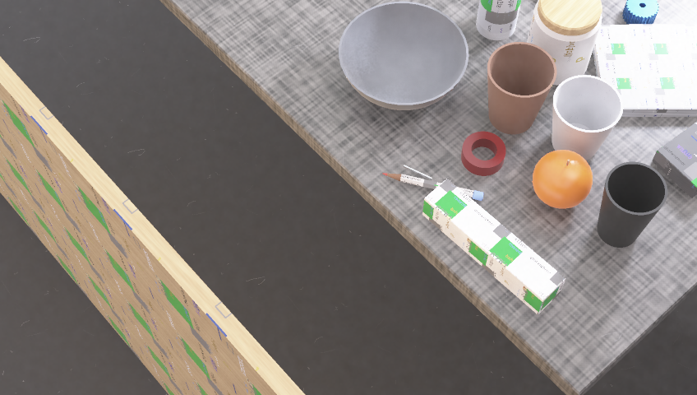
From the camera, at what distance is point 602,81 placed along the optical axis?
1286 mm

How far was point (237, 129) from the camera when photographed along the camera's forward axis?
2079mm

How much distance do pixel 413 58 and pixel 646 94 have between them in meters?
0.305

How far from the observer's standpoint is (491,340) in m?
1.855

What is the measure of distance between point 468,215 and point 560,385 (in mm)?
221

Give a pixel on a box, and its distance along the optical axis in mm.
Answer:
(493, 246), 1222 mm

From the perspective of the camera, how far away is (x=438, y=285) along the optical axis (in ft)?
6.261

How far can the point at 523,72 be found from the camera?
1.334 meters

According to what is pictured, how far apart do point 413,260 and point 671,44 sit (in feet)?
2.276

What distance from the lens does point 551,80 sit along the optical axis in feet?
4.219

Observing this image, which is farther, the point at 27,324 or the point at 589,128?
the point at 27,324

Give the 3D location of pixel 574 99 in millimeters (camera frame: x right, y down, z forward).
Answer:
(281, -122, 1318)

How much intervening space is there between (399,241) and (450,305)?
0.157 metres

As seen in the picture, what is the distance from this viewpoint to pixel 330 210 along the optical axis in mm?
1987

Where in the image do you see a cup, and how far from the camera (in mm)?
(631, 195), 1255 mm

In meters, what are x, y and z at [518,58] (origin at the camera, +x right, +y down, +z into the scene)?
(0.211, -0.173, 1.319)

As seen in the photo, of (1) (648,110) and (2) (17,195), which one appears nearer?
(1) (648,110)

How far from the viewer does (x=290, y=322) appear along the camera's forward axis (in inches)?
73.74

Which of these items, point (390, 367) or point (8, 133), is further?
point (390, 367)
